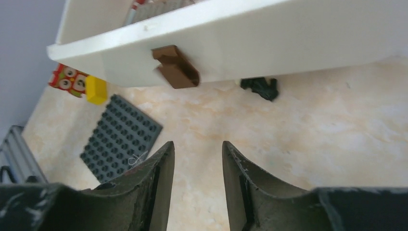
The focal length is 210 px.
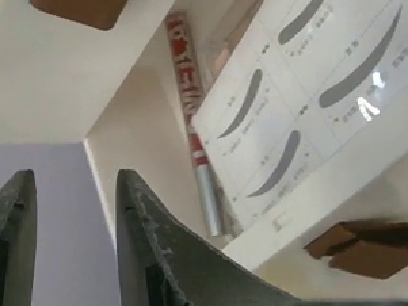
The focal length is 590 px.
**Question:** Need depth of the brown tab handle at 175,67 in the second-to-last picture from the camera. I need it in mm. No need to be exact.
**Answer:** around 140 mm

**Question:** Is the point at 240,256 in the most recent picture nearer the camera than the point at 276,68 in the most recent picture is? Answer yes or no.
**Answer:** yes

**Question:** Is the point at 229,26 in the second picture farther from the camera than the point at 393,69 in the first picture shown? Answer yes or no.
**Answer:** yes

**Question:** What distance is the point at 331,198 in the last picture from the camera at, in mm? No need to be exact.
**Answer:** around 190 mm

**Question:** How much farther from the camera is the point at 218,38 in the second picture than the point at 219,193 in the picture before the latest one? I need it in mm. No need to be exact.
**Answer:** 89 mm

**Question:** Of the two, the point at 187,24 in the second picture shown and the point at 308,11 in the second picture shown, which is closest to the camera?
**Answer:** the point at 308,11 in the second picture shown

